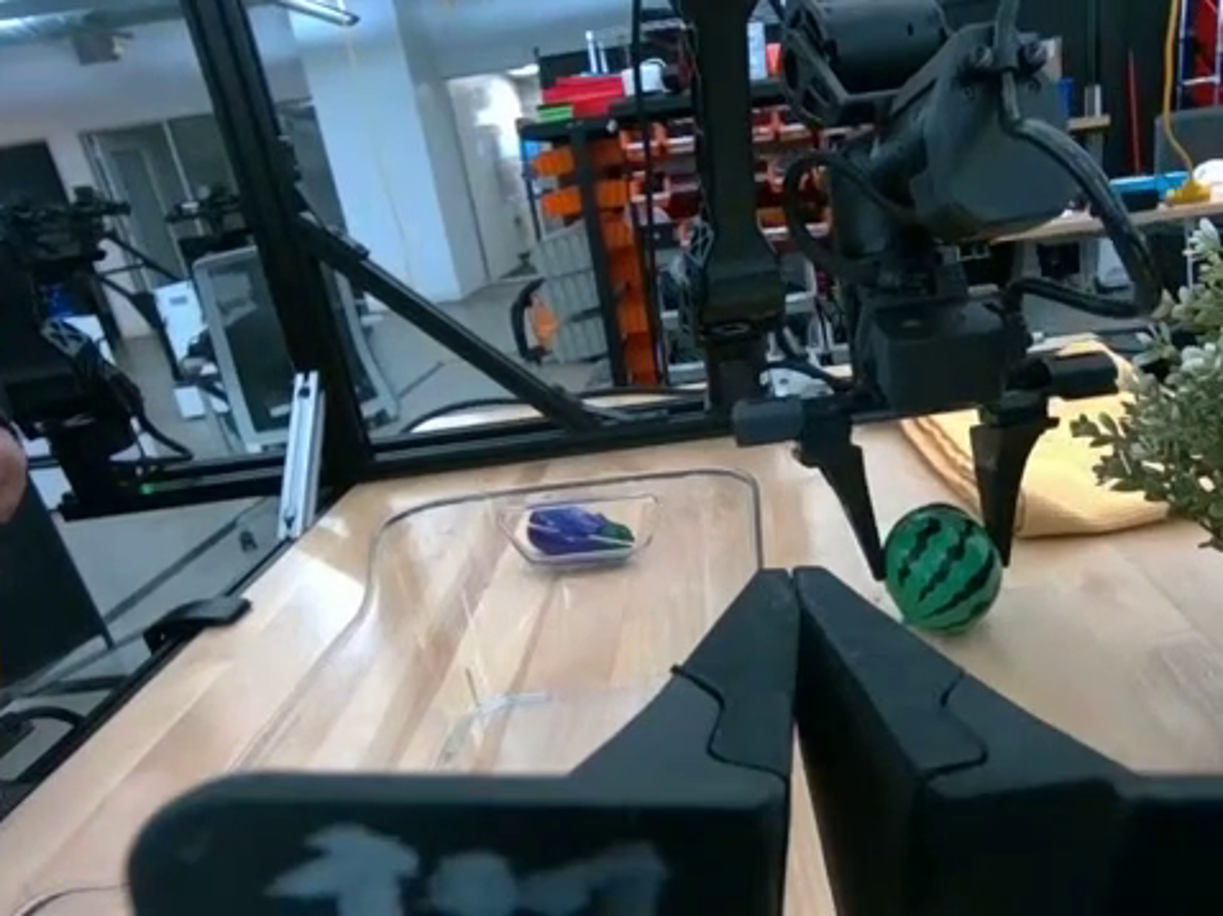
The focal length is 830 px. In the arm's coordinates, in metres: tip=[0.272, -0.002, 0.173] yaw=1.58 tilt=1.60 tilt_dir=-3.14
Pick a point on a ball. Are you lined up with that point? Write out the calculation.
Ball: at (940, 564)
Spot straight below the gripper: below the image
Offset right in the image ≈ 0.080 m
Offset up in the image ≈ 0.259 m
Image right, in the arm's axes = (cos(yaw), sin(yaw)) = (cos(1.58), sin(1.58)) = (-0.009, 1.000)
Image up, in the arm's axes = (-sin(yaw), cos(yaw)) = (-1.000, -0.009)
Move = offset right × image right + offset up × image up = 0.080 × (-0.009, 1.000) + 0.259 × (-1.000, -0.009) = (-0.260, 0.078) m
Target = tip + move = (0.272, -0.002) + (-0.260, 0.078) = (0.012, 0.076) m
Length of the move = √((-0.260)² + 0.078²) = 0.271 m
Lined up (within 0.02 m)? 0.271 ≥ 0.02, so no
